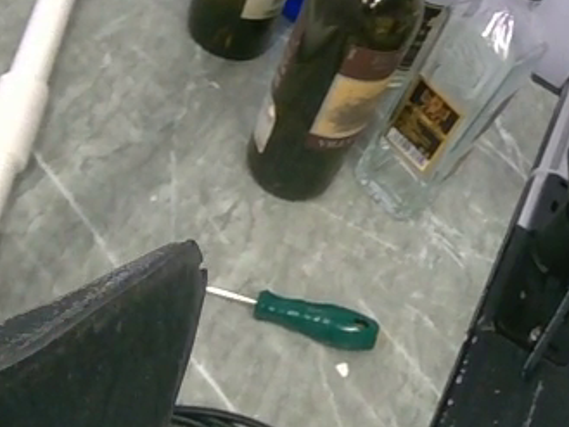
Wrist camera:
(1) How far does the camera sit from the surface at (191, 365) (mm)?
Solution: roughly 501 millimetres
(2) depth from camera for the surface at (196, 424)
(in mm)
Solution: roughly 473 millimetres
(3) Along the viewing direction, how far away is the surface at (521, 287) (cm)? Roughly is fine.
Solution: roughly 60 centimetres
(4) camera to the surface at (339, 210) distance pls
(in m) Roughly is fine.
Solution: roughly 0.61 metres
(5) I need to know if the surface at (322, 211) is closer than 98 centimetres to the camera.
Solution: yes
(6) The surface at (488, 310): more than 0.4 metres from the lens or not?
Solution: yes
